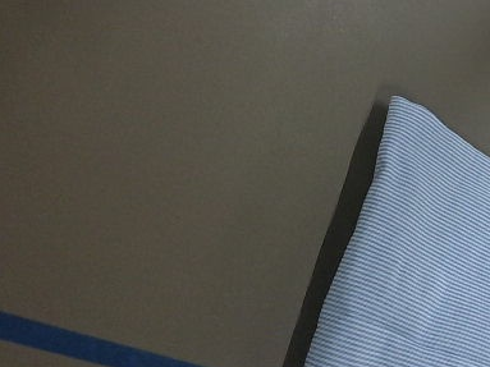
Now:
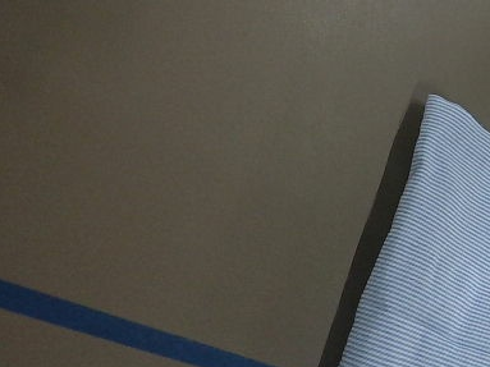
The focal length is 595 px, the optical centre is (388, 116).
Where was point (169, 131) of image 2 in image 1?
[118, 139]
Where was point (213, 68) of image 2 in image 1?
[164, 74]
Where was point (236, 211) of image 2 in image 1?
[190, 219]
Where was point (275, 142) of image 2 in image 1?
[231, 148]
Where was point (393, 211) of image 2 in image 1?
[356, 215]
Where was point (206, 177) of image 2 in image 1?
[158, 185]
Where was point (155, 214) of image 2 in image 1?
[104, 224]
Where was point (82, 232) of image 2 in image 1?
[27, 245]
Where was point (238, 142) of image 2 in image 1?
[192, 149]
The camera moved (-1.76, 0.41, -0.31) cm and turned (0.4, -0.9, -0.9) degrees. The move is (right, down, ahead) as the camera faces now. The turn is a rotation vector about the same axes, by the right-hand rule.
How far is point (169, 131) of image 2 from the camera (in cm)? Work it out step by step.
In image 1: (118, 139)
Lens distortion: small
With the camera's turn undone = (118, 139) rotated by (-0.4, 0.9, 0.9) degrees = (129, 139)
Shift in x = 129 - 169 = -40 px
Pixels from centre = 129 - 388 = -259 px
Depth = (focal length * move right - pixels from centre * move ahead) / shift = (595 * (-1.76) - (-259) * (-0.31)) / (-40) = (-1047.2 - 80.29) / (-40) = -1127.49 / (-40) = 28.2 cm
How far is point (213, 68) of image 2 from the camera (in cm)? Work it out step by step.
In image 1: (164, 74)
Lens distortion: small
With the camera's turn undone = (164, 74) rotated by (-0.4, 0.9, 0.9) degrees = (175, 75)
Shift in x = 175 - 213 = -38 px
Pixels from centre = 175 - 388 = -213 px
Depth = (focal length * move right - pixels from centre * move ahead) / shift = (595 * (-1.76) - (-213) * (-0.31)) / (-38) = (-1047.2 - 66.03) / (-38) = -1113.23 / (-38) = 29.3 cm
